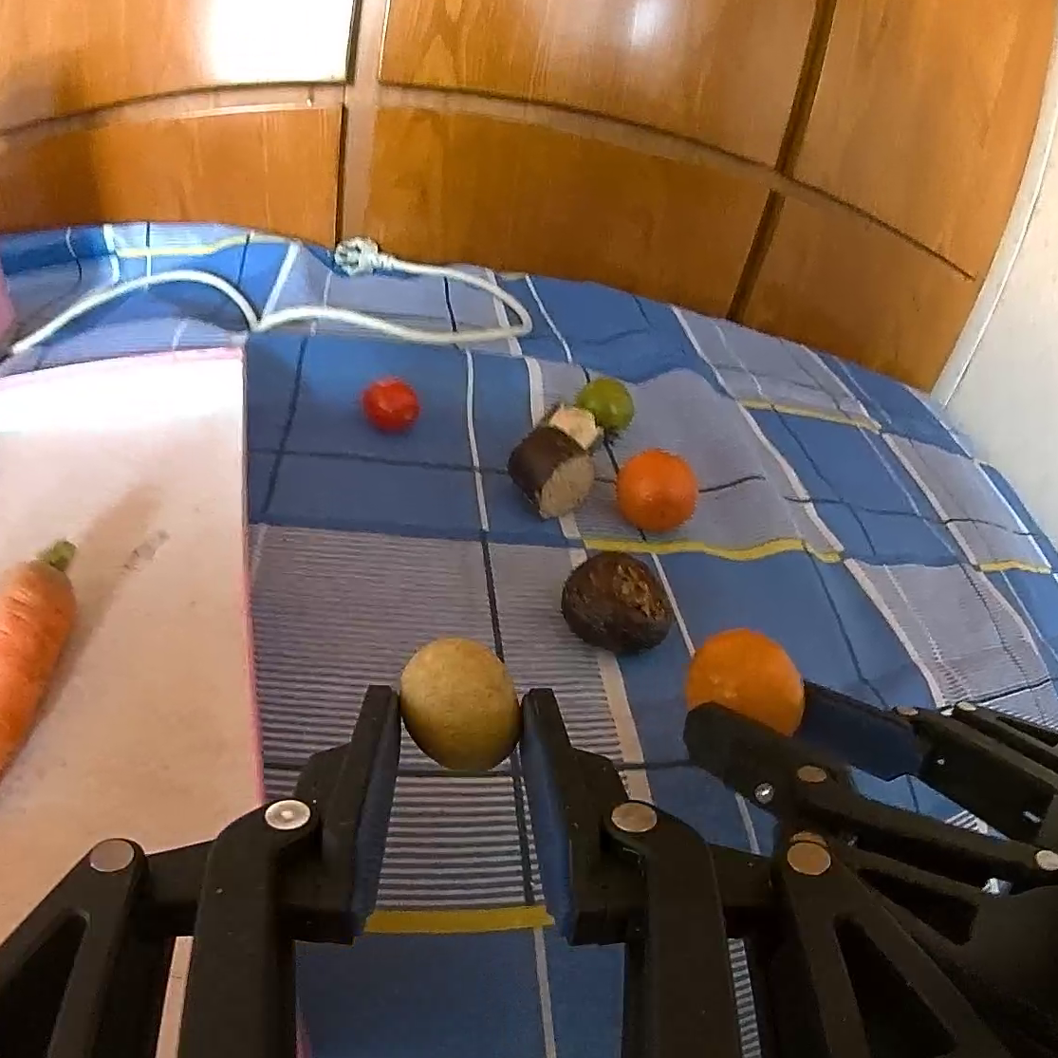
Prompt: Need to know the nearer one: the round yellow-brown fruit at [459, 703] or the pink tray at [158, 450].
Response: round yellow-brown fruit

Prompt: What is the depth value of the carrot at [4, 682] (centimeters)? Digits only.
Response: 13.6

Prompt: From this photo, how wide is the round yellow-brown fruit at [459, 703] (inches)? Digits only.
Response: 1.0

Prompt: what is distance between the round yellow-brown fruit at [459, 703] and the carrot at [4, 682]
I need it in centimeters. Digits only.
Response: 14.2

